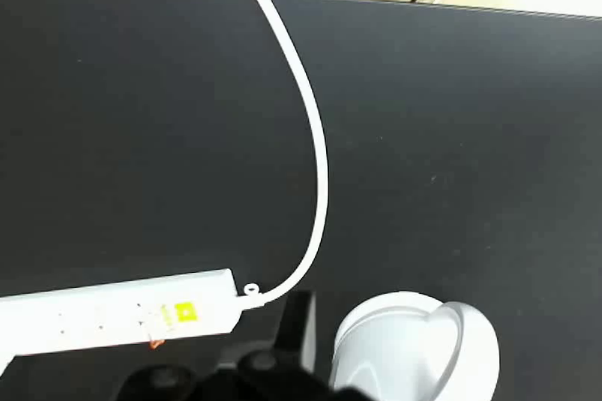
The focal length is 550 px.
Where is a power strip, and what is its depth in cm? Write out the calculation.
Location: (173, 306)
Edge pixels: (72, 288), (80, 349)
Size in the image = sqrt((80 - 72)^2 + (349 - 288)^2) = 62 px
Real size ≈ 6.0 cm
Distance = focal length * real size / size in the image = 550 * 6.0 / 62 = 53.2 cm
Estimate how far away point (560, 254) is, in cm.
49.4
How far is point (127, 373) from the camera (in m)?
0.589
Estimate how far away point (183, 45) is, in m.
0.445
